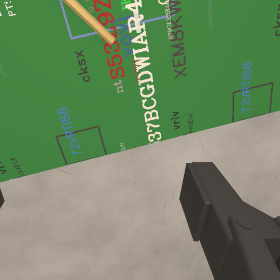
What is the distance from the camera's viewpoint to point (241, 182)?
0.677 feet

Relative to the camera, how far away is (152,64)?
0.131 metres

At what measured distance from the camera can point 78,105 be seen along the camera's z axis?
0.131 meters

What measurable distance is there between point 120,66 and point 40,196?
11.8cm

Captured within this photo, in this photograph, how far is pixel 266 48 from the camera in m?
0.142

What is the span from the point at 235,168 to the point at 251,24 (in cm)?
11.4

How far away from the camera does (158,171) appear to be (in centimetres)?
18.2

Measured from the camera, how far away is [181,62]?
0.134 metres

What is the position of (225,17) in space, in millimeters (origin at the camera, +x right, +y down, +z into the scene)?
(48, -69, 129)

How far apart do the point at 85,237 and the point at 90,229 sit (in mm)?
11

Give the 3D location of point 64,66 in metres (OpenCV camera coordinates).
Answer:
(-0.042, -0.041, 0.121)

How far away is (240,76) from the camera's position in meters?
0.146

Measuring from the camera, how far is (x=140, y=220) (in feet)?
0.659

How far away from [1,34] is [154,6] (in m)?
0.081

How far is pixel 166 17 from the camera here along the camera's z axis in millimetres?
122

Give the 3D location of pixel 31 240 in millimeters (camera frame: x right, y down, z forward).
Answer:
(-94, 87, 186)

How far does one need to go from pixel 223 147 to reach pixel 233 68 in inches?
2.62

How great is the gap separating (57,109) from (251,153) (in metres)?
0.160
